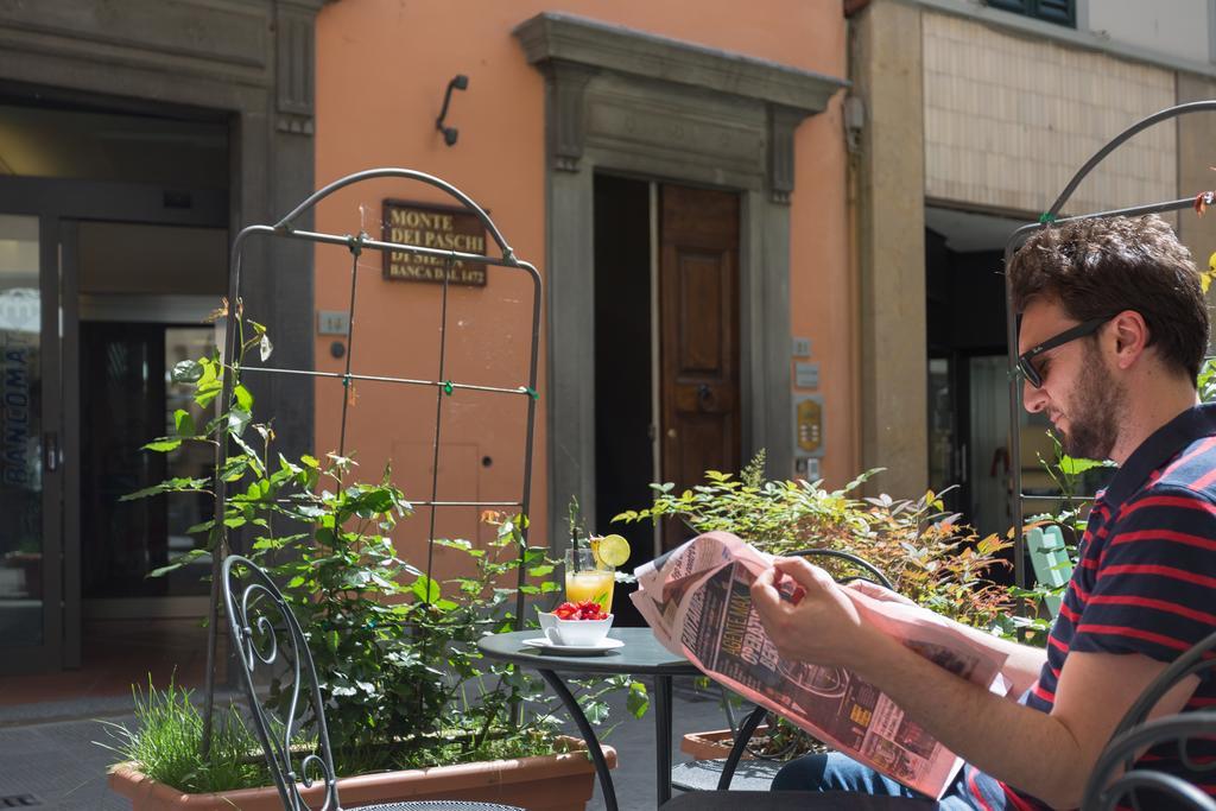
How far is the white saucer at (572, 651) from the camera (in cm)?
260.9
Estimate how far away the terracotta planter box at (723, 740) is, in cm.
417.6
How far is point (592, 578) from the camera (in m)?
2.79
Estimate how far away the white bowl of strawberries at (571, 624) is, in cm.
262.3
